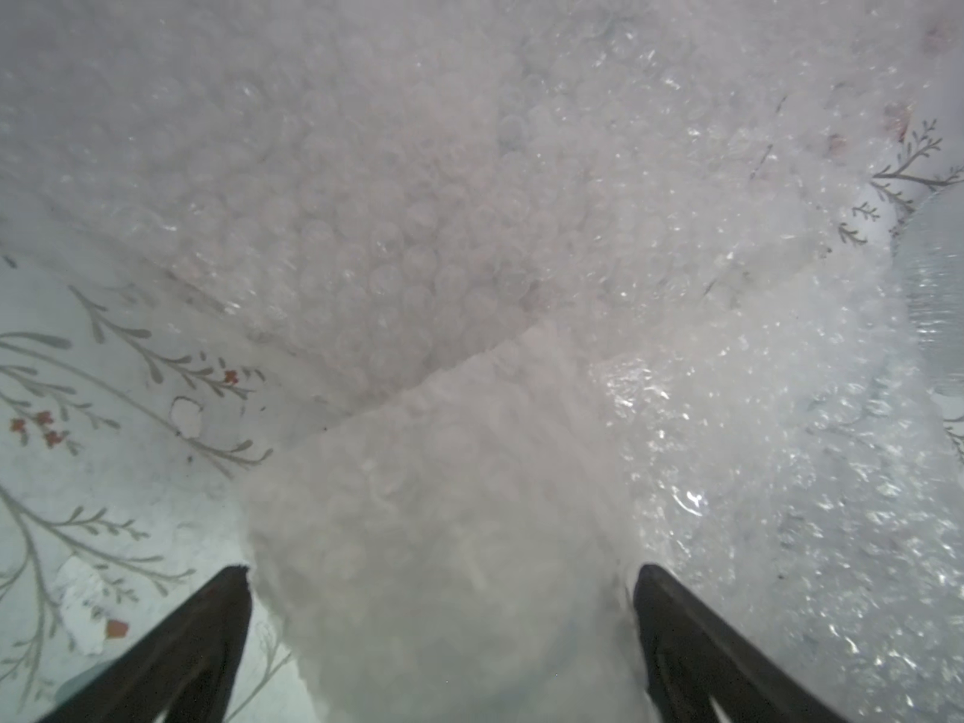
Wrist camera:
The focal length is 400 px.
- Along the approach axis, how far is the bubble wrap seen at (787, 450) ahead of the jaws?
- 2.2 inches
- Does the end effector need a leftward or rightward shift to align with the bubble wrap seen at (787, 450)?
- right
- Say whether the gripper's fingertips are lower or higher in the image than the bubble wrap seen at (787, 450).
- lower
